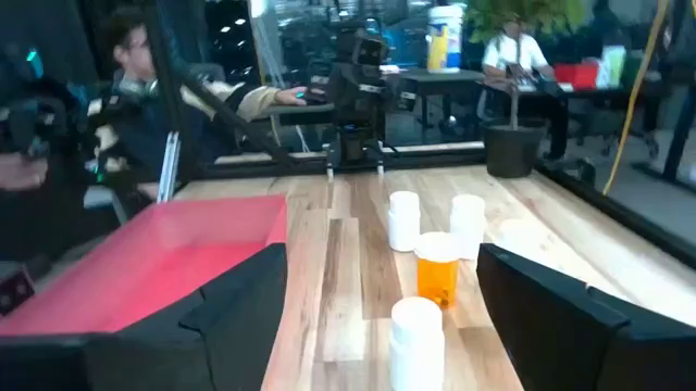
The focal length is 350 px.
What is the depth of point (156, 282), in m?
0.423
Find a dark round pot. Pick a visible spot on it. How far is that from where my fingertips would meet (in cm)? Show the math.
Where the fingertips would meet: pixel (388, 256), depth: about 10.9 cm
Dark round pot: pixel (511, 144), depth: about 65.3 cm
Forward = object depth - fingertip depth = 65.3 - 10.9 = 54.4 cm
Right of the fingertips: about 28.2 cm
Down from the fingertips: about -11.4 cm
Distance = sqrt(forward^2 + right^2 + down^2) = sqrt(54.4^2 + 28.2^2 + (-11.4)^2) = 62.3 cm
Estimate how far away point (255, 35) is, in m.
2.912
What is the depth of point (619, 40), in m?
2.421
